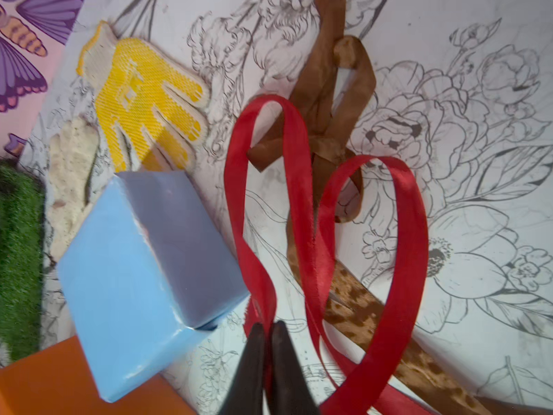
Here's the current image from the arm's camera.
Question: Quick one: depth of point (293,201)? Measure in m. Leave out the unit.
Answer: 0.172

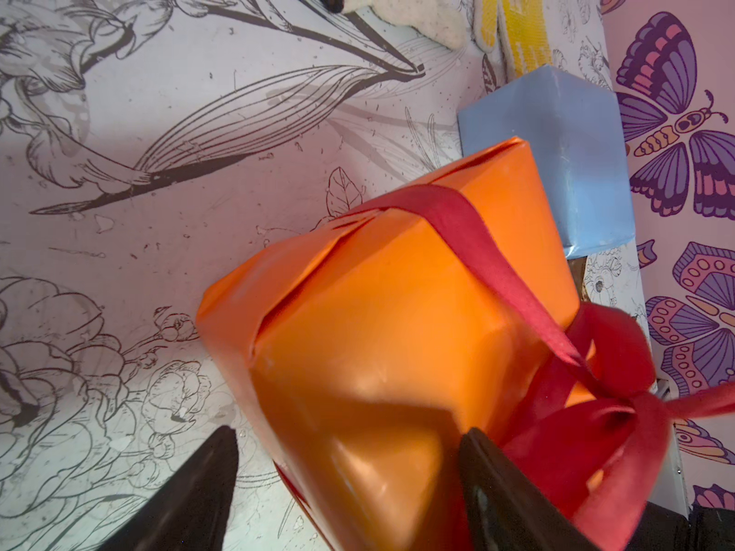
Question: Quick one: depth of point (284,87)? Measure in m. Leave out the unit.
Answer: 0.191

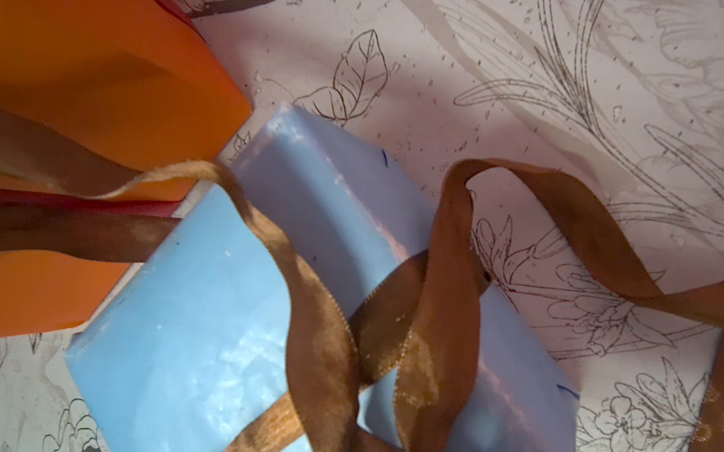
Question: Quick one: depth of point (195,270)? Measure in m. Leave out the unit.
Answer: 0.141

